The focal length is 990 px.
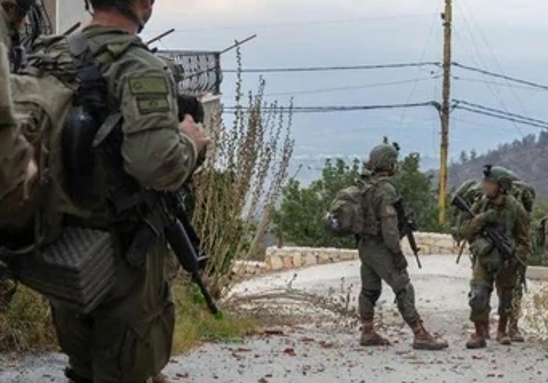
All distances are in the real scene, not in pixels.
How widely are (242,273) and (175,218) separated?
8927 mm

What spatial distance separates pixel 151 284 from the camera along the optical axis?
3.46 m

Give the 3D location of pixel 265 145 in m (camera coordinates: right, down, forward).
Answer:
(-0.08, -0.45, 9.62)

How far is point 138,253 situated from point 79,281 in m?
0.31

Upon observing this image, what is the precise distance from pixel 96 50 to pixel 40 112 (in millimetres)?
325

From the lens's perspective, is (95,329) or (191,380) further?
(191,380)

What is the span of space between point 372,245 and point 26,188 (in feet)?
22.8

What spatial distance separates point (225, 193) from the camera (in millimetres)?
9299

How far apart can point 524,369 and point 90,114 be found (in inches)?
201

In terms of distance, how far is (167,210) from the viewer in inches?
142

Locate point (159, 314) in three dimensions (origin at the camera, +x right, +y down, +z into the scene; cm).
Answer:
(-39, 42, 349)

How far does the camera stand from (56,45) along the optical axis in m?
3.44

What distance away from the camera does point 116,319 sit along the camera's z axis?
3.40 meters

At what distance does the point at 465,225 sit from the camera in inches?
375

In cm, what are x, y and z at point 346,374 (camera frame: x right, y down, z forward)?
(51, 126, 691)

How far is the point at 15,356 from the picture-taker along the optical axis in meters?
6.10

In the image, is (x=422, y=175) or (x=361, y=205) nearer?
(x=361, y=205)

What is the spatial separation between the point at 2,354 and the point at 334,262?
12.8 m

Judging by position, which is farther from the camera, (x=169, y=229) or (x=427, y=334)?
(x=427, y=334)

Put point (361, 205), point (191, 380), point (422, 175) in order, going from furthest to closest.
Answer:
point (422, 175), point (361, 205), point (191, 380)

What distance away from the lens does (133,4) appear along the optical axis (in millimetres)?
3497

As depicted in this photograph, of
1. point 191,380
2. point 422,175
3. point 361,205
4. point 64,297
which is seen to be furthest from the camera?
point 422,175

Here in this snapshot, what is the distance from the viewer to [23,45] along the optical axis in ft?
15.0
